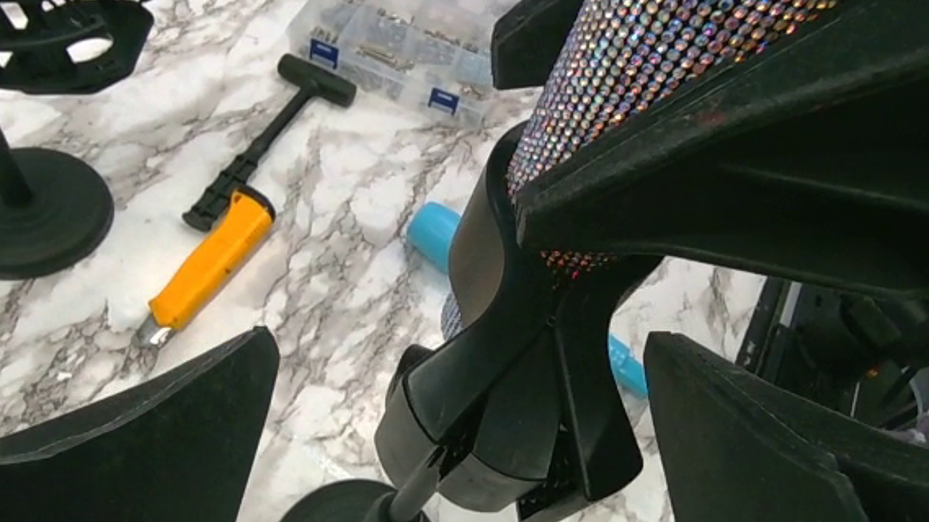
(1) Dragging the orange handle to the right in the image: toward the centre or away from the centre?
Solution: toward the centre
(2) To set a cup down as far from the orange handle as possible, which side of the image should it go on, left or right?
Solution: right
